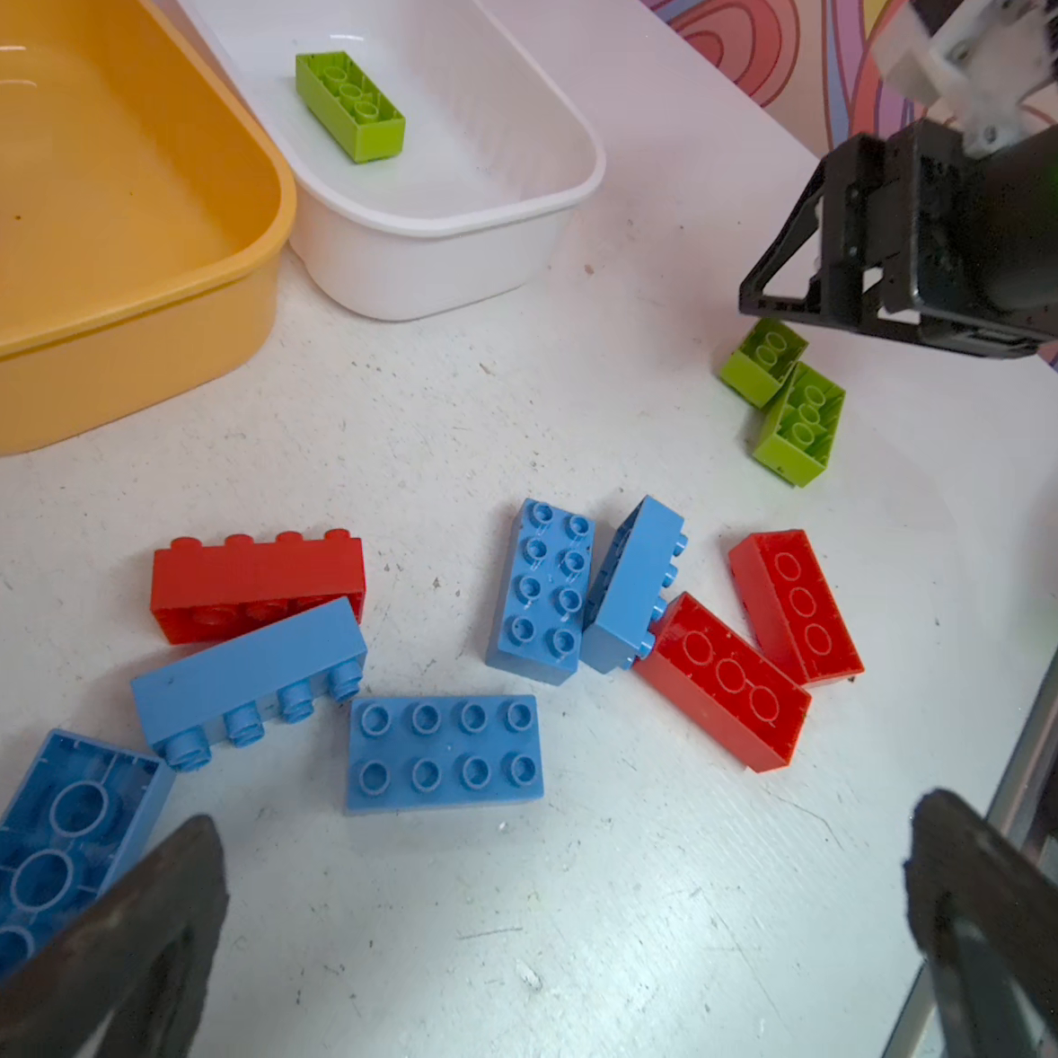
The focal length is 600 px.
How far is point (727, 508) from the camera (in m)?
0.308
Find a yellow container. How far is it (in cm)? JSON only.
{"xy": [41, 86], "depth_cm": 30.3}
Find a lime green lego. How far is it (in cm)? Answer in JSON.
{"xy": [353, 109], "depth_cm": 33.7}
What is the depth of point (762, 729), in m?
0.235
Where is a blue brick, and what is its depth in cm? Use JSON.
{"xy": [436, 753], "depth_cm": 19.6}
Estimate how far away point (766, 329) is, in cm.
35.7
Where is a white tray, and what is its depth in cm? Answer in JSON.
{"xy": [425, 229], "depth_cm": 24.2}
